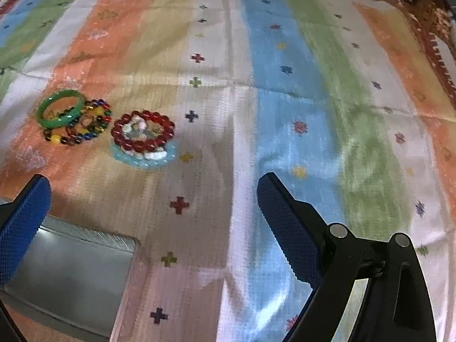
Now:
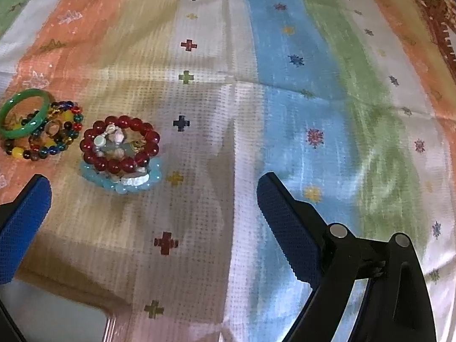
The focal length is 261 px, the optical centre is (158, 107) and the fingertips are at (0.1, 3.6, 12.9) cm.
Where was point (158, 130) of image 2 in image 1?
[173, 121]
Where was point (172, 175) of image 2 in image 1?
[184, 154]
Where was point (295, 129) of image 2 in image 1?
[283, 121]
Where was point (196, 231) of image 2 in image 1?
[203, 195]
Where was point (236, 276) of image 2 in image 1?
[236, 230]
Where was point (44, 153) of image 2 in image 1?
[80, 139]
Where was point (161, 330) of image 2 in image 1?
[174, 277]
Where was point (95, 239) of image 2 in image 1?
[121, 203]
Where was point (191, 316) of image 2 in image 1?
[200, 262]
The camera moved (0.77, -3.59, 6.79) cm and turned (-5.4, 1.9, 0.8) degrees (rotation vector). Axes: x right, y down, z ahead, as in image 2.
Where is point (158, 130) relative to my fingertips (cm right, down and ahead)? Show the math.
In image 1: (173, 121)
Lens distortion: small
Without the rotation = (173, 121) rotated by (5.4, -1.9, -0.8) degrees = (164, 96)
Shift in y = 96 - 130 = -34 px
Pixels from centre = 96 - 107 = -11 px
Depth = (focal length * move down - pixels from centre * move ahead) / shift = (261 * (-3.59) - (-11) * 6.79) / (-34) = (-936.99 - (-74.69)) / (-34) = -862.3 / (-34) = 25.4 cm
Right of the camera = (x - centre x) * depth / focal length = (158 - 158) * 25.4 / 261 = 0.0 cm
Down from the camera = (y - centre y) * depth / focal length = (130 - 107) * 25.4 / 261 = 2.2 cm
From the fingertips = (right, down, depth) - fingertips = (0.0, 2.2, 25.4) - (0.1, 3.6, 12.9) = (-0.1, -1.4, 12.5) cm
Is that point where the fingertips would close? no
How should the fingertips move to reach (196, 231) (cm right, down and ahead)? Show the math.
In image 1: (203, 195)
Lens distortion: too large to triangulate
Depth by eye: about 19.3 cm
Right of the camera: about 3.1 cm
Down from the camera: about 10.0 cm
From the fingertips = (right, down, depth) - fingertips = (3.1, 10.0, 19.3) - (0.1, 3.6, 12.9) = (3.0, 6.4, 6.4) cm
Is that point where the fingertips would close? no
